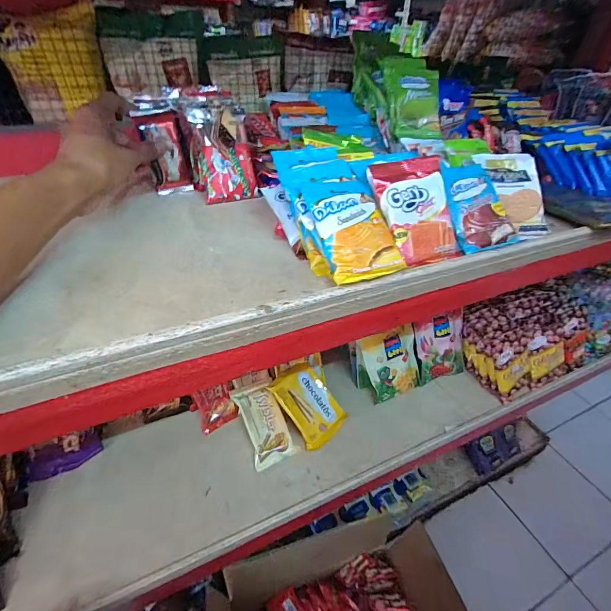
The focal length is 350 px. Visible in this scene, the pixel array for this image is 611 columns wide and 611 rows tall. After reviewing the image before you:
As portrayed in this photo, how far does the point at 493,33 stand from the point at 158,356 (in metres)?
0.976

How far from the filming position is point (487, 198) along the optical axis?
360mm

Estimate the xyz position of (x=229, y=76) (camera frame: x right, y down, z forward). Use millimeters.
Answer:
(-115, -344, 524)

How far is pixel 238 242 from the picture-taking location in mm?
358

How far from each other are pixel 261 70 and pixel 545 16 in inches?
25.15

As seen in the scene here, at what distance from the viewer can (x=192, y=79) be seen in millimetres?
506

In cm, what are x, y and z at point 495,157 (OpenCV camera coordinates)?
(21.8, -17.0, 40.2)

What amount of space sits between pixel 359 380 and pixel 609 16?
880 millimetres

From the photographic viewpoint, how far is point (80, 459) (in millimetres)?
566

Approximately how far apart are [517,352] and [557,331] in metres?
0.097

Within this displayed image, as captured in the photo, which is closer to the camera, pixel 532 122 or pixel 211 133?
pixel 211 133

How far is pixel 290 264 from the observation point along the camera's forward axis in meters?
0.324

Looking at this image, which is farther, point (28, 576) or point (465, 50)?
point (465, 50)

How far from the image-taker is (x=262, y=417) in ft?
1.965

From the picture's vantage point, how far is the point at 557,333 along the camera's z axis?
0.694m

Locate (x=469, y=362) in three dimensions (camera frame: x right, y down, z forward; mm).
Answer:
(343, 120, 735)

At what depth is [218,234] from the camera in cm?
36.8

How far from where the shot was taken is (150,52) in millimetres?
473

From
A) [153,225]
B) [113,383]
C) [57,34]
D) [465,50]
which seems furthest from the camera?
[465,50]

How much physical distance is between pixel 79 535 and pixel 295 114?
2.293 feet

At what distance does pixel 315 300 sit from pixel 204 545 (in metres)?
0.428

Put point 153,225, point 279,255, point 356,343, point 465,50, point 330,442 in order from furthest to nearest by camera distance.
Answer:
1. point 465,50
2. point 356,343
3. point 330,442
4. point 153,225
5. point 279,255

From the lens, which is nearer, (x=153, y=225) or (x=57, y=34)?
(x=153, y=225)
